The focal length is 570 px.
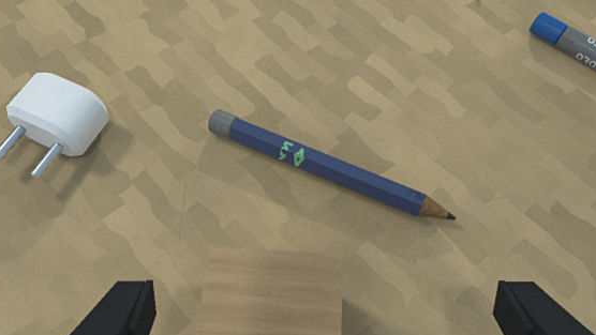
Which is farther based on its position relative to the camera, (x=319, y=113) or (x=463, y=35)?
(x=463, y=35)

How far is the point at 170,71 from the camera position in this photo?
0.889ft

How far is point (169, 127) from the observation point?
256mm

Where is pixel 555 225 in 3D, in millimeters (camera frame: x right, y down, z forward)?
(108, 24, 238)

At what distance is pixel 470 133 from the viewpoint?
0.848 feet

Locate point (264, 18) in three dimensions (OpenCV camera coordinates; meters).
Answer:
(-0.017, -0.075, 0.288)

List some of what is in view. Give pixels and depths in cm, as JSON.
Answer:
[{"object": "pencil", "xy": [326, 166], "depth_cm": 23.7}, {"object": "plug", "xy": [54, 119], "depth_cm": 22.8}]

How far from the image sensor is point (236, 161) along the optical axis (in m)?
0.25

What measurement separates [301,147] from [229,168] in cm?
3.3

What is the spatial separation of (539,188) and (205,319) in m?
0.16

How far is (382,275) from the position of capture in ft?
0.74

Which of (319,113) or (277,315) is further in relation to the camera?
(319,113)

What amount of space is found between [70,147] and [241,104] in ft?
0.25

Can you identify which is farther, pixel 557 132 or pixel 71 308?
pixel 557 132

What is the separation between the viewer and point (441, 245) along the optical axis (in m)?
0.23

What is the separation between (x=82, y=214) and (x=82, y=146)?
0.03m

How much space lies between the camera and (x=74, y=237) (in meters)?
0.23

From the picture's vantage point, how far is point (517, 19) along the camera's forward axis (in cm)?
29.3
